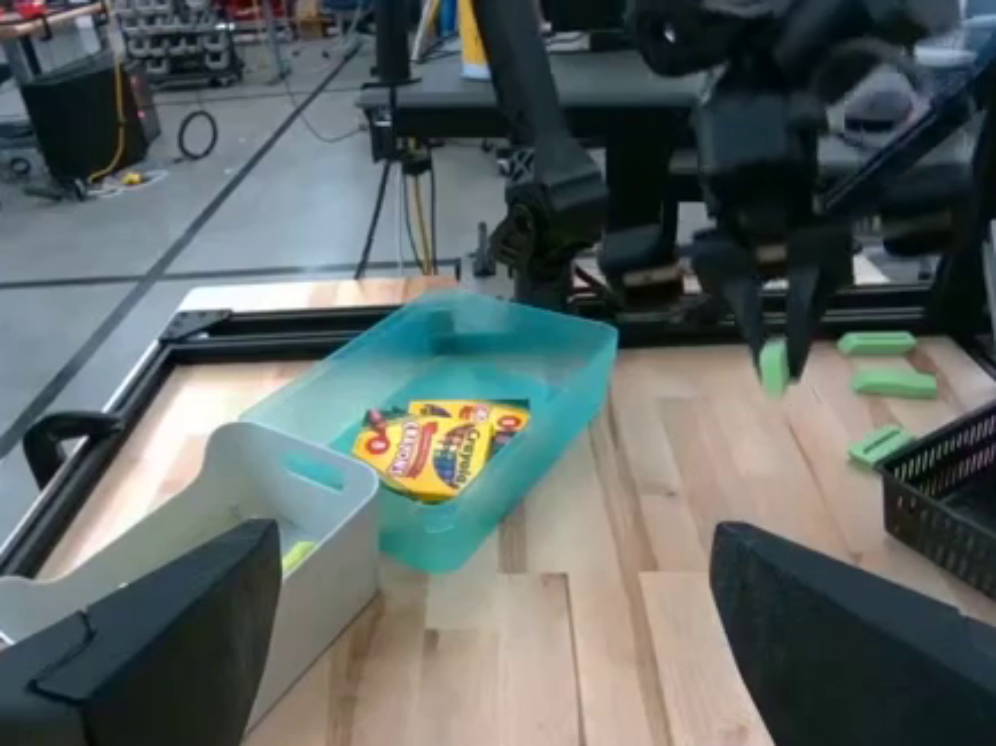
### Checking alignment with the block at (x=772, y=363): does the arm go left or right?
Right!

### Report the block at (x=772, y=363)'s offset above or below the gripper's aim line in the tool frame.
Down by 0.049 m

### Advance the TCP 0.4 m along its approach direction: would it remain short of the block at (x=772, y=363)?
no

